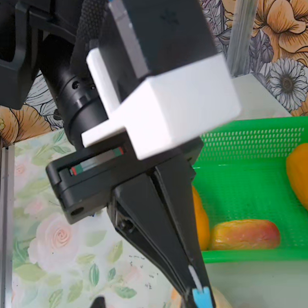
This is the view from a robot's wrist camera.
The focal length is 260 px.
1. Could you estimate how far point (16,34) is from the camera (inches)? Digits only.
6.7
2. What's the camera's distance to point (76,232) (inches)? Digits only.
20.3
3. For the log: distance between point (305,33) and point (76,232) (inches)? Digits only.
23.8
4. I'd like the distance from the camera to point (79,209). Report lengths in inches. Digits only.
5.7
